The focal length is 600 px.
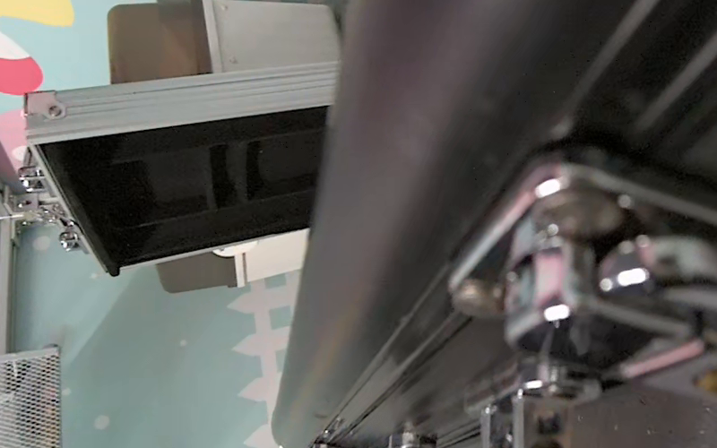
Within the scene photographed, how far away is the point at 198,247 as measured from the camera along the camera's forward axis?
581mm

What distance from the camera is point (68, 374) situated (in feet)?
2.946

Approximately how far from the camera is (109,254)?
530mm

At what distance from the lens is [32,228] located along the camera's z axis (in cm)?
97.8

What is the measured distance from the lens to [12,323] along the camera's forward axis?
917mm

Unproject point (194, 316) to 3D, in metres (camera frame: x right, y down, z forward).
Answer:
(-0.212, 0.117, 0.943)

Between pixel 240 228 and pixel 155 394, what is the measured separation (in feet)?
1.290

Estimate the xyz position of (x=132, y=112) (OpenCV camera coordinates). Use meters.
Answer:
(-0.131, -0.066, 0.415)

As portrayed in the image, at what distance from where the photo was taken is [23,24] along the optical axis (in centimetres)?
73.4

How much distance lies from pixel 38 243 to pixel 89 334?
14.7 centimetres

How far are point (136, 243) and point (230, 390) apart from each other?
394 mm

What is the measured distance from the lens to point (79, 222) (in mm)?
470

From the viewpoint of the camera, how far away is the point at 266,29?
0.662 meters

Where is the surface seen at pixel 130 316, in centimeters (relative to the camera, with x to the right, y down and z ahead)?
(-29.0, 11.3, 93.5)

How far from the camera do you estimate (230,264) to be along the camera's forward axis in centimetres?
79.1

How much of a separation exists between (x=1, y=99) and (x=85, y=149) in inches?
17.96
